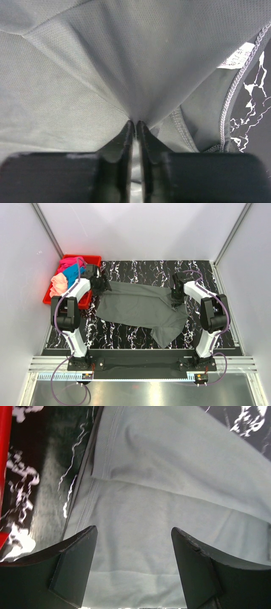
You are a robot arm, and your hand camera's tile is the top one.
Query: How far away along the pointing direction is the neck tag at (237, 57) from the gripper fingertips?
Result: Close to 3.6 centimeters.
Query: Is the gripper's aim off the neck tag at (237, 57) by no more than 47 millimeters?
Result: Nope
